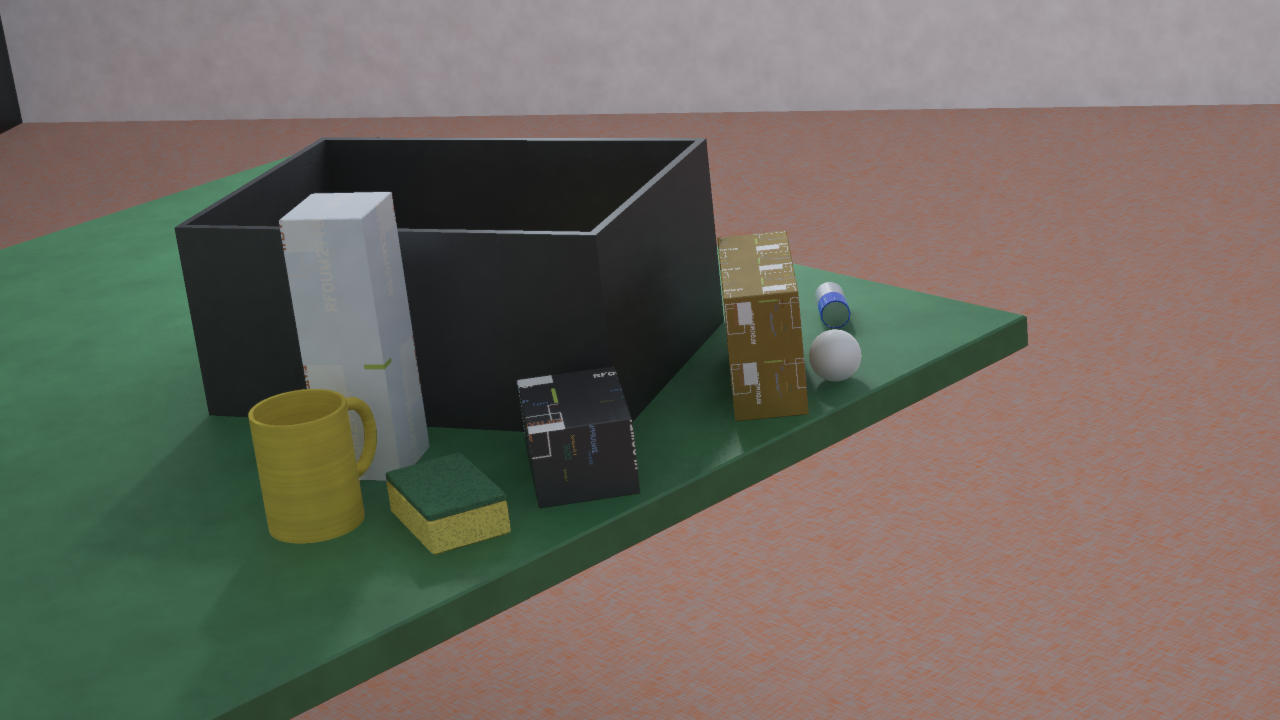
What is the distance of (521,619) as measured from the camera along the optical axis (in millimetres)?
3139

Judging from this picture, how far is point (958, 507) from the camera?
3323 mm

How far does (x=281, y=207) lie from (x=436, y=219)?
146 mm

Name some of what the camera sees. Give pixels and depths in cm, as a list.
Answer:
- ball (835, 355): 188.3 cm
- battery (832, 305): 201.6 cm

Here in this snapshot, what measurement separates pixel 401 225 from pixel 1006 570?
4.197ft

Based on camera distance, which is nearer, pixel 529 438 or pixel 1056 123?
pixel 529 438

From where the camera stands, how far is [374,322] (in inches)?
69.39

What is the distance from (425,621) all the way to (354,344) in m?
0.271

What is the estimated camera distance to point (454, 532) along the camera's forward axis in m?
1.677

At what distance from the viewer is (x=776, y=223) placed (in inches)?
182.68

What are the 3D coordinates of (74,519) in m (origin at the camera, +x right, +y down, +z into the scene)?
(-0.441, 0.125, 1.807)

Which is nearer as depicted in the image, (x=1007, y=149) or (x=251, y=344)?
(x=251, y=344)

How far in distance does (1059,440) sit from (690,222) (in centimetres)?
165.2

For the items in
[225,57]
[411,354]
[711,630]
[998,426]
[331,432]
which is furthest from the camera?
[225,57]

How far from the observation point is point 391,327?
1.789 meters

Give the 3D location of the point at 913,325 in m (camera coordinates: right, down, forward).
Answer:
(0.238, -0.030, 2.011)

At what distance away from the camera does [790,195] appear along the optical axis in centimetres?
480.6

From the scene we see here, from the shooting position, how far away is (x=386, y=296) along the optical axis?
1.780 m
